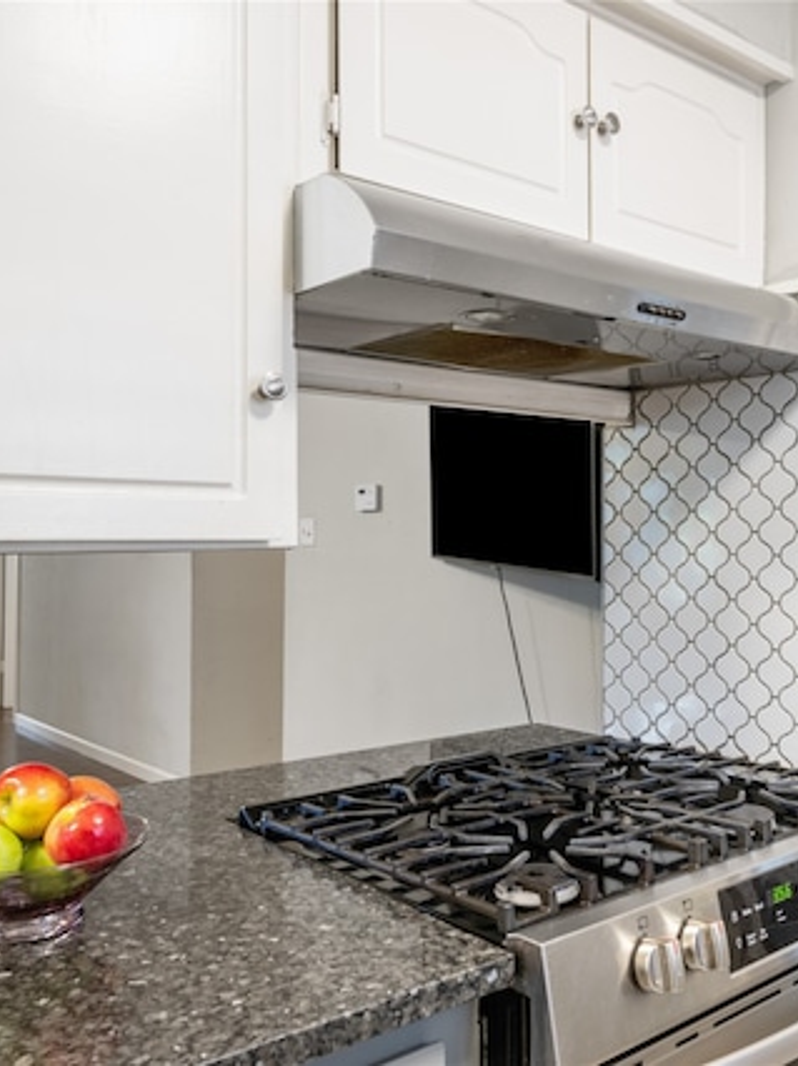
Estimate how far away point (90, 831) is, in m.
1.028
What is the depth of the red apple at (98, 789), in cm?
111.0
